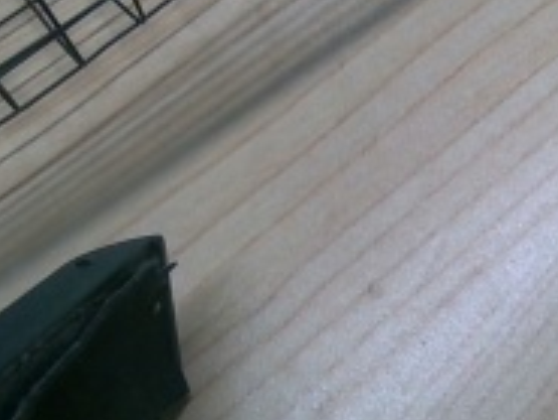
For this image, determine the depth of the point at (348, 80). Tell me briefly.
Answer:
About 124 mm.
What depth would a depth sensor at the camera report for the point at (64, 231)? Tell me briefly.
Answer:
Close to 121 mm.
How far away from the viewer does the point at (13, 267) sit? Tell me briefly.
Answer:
The point at (13, 267) sits about 120 mm away.
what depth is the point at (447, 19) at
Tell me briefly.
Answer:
It's roughly 127 mm from the lens.
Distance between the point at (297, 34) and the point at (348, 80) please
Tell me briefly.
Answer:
Around 15 mm, point to point.
